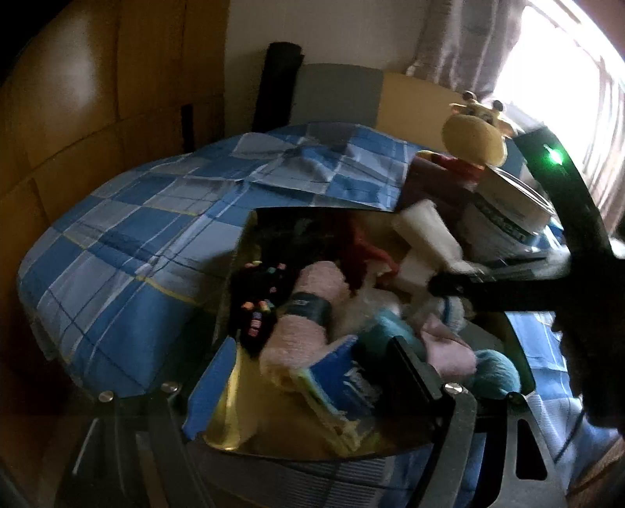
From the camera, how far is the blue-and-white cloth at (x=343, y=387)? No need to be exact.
147 mm.
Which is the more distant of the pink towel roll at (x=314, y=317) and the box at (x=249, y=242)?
The box.
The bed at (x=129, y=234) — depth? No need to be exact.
326 mm.
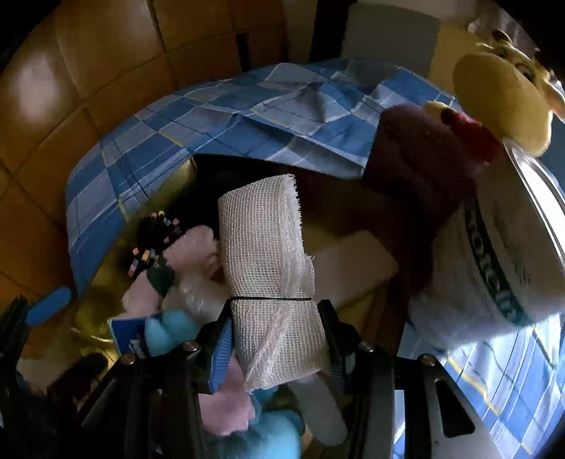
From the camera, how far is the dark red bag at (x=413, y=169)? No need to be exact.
163 mm.
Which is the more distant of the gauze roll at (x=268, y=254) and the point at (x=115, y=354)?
The point at (x=115, y=354).
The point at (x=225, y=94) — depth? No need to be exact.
485 mm.
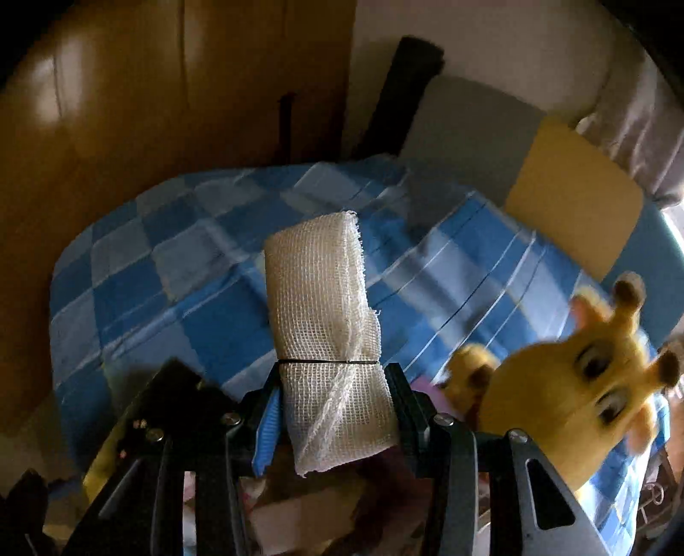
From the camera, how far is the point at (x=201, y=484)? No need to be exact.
51 mm.
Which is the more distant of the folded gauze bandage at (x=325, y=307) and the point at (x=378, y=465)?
The point at (x=378, y=465).
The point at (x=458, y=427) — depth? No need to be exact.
75 mm.
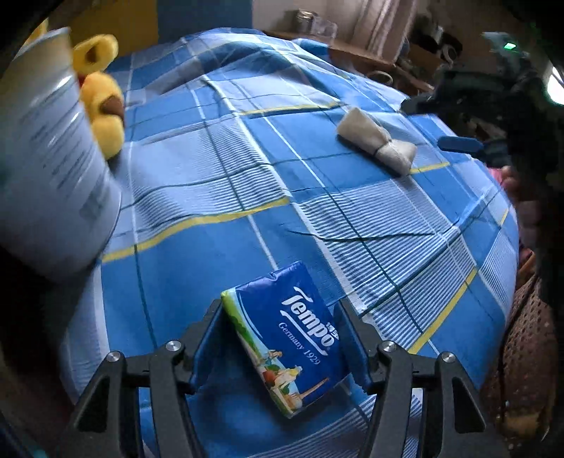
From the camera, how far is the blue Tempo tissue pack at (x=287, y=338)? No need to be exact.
98 mm.
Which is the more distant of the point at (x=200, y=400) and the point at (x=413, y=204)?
The point at (x=413, y=204).
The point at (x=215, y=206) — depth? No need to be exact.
169 mm.
